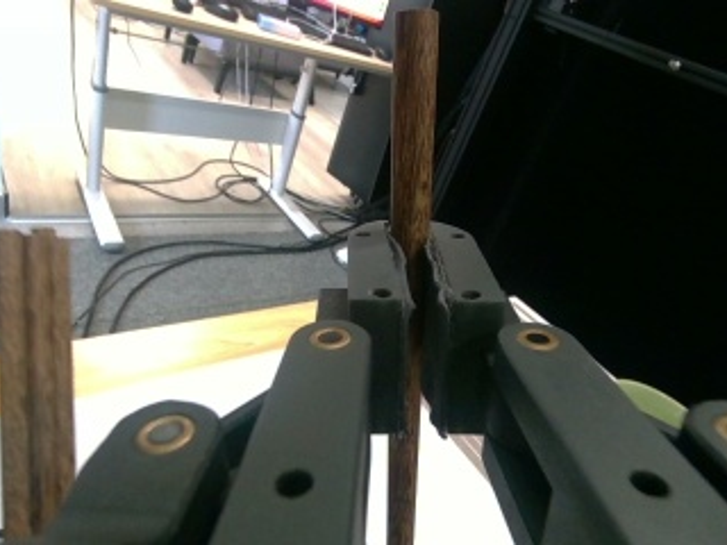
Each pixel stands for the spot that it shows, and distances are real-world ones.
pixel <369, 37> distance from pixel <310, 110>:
1.89 m
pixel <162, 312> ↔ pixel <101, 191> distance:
0.62 m
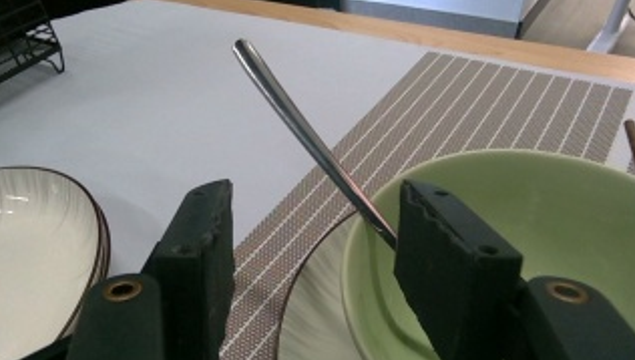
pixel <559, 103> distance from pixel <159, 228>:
0.29 m
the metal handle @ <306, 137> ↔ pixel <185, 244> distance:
0.09 m
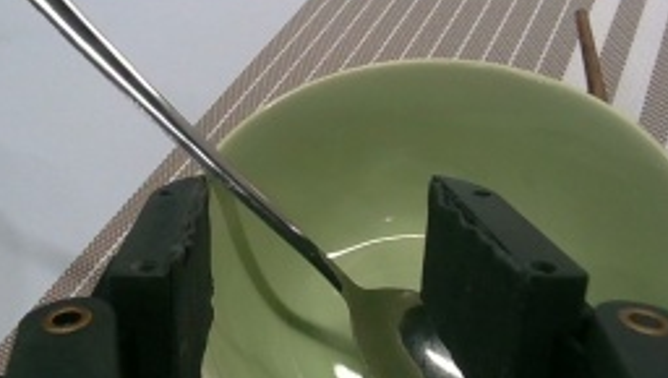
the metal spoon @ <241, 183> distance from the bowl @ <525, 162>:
0.08 m
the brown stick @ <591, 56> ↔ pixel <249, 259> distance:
0.15 m
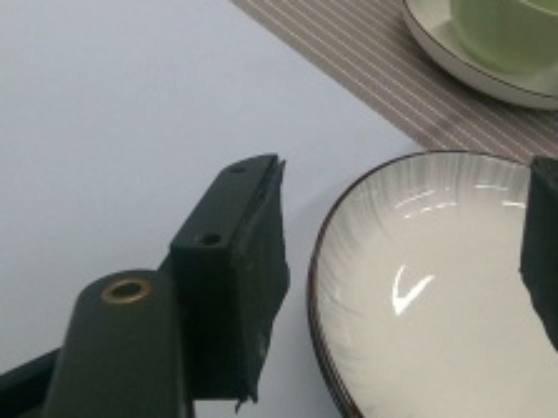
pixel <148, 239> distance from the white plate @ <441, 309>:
0.14 m
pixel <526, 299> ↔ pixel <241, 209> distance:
0.21 m
